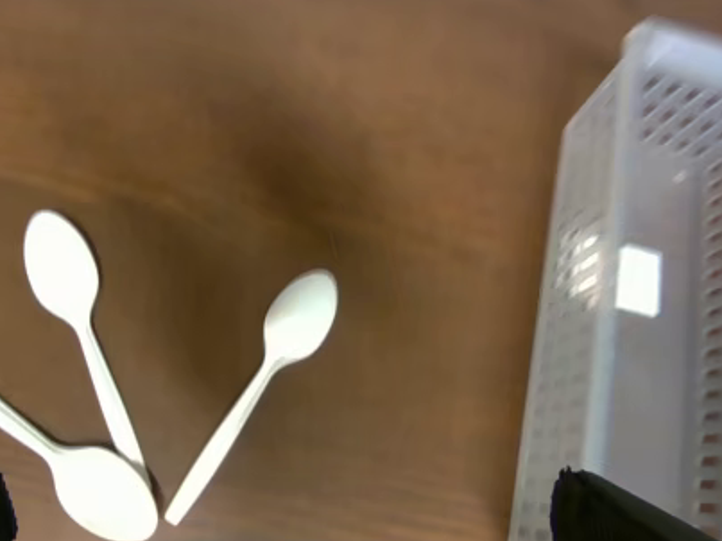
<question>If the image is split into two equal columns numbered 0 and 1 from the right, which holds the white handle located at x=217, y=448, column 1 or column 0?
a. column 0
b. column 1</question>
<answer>b.</answer>
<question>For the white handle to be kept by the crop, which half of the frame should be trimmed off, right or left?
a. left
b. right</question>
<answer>b.</answer>
